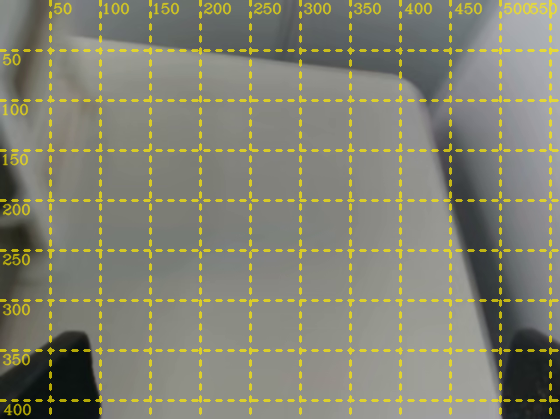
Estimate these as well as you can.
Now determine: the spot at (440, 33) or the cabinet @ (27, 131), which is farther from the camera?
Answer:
the spot at (440, 33)
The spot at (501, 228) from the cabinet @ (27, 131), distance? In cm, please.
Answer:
48.6 centimeters
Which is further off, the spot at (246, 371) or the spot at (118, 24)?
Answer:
the spot at (118, 24)
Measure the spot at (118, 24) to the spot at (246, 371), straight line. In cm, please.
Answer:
44.6 centimeters
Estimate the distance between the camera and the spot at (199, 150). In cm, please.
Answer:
54.3 centimeters
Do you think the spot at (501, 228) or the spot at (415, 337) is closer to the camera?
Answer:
the spot at (415, 337)
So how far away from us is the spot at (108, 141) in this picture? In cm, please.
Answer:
52.5 centimeters
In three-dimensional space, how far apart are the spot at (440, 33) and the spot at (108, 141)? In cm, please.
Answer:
43.0 centimeters
